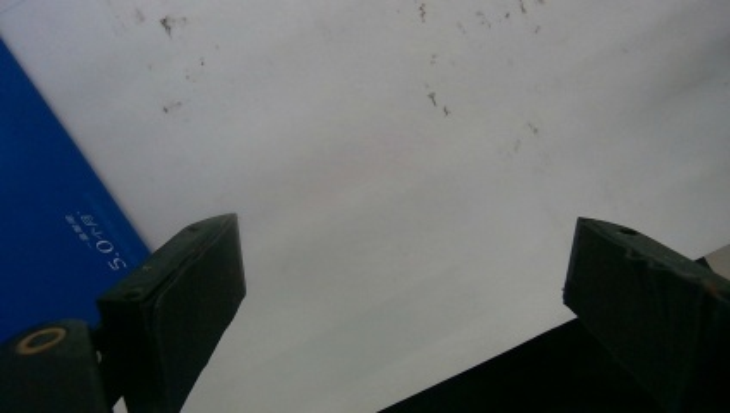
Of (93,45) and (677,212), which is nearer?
(93,45)

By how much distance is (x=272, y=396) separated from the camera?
0.776ft

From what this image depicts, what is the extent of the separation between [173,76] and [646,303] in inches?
8.57

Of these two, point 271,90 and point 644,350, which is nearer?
point 644,350

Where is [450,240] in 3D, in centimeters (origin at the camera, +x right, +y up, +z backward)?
(5.0, -2.0, -22.2)

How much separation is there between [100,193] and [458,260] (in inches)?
7.95

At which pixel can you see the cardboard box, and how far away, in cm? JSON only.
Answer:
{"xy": [52, 233], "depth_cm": 15.6}

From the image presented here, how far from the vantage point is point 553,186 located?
0.219m

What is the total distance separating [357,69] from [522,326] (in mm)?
185

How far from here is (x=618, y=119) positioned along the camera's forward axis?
0.698 ft

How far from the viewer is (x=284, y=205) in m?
0.213

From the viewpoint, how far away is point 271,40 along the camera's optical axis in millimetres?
195

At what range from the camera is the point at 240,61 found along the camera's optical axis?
0.644ft

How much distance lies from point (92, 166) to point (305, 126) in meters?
0.118

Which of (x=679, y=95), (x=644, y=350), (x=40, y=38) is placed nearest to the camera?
(x=644, y=350)

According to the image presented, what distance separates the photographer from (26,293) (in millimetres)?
135

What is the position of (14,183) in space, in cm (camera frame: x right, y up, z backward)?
(-14.3, 1.0, -15.1)

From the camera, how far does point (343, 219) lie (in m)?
0.216
